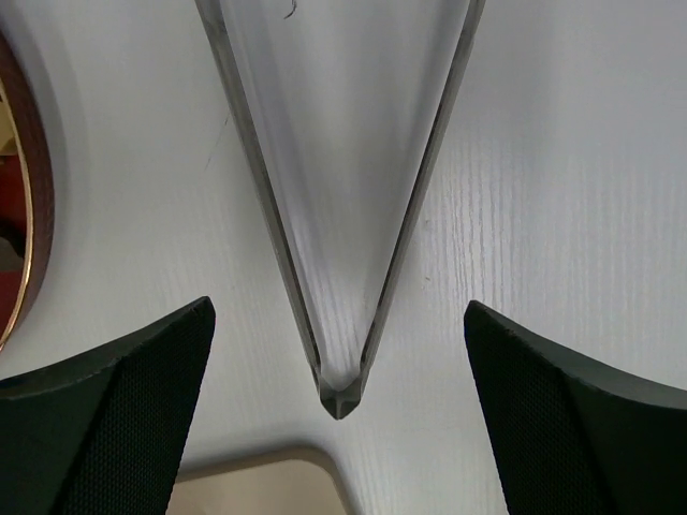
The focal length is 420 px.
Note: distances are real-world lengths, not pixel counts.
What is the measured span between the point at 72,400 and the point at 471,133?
0.603ft

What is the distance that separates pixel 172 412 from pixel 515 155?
17.8 cm

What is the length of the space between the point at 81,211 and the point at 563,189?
0.243 meters

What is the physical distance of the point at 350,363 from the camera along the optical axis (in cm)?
23.2

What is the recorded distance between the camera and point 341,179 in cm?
20.6

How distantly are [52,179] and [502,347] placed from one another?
0.721 feet

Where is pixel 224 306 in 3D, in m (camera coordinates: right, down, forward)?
(-0.065, 0.027, 0.227)

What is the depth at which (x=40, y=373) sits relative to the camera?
0.084 metres

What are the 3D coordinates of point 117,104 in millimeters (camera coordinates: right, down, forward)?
(-110, -74, 201)

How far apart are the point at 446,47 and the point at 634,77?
0.086 meters

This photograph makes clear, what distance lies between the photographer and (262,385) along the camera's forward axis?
239mm

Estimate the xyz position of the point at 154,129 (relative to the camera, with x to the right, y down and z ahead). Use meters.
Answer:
(-0.093, -0.062, 0.203)

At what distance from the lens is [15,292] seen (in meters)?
0.225

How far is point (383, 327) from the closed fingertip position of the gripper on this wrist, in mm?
82

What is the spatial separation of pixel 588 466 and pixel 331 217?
0.512ft

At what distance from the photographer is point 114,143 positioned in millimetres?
206

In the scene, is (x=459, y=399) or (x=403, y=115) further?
(x=459, y=399)

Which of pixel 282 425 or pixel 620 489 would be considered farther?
pixel 282 425

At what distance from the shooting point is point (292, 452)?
0.815 feet

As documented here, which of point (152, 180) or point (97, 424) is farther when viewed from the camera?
point (152, 180)

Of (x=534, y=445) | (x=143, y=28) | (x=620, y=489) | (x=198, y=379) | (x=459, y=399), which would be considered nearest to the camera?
(x=620, y=489)

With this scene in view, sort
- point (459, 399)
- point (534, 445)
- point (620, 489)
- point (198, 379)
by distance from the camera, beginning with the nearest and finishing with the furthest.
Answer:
point (620, 489) → point (534, 445) → point (198, 379) → point (459, 399)

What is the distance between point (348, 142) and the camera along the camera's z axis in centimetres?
20.1

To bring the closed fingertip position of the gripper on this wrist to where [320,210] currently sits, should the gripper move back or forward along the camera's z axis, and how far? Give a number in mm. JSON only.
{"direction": "forward", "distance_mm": 61}

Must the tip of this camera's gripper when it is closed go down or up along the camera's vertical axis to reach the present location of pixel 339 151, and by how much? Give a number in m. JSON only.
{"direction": "up", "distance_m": 0.068}

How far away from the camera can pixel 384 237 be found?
0.696ft

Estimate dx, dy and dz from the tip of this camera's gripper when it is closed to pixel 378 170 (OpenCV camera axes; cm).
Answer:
(1.9, -6.0, 5.4)
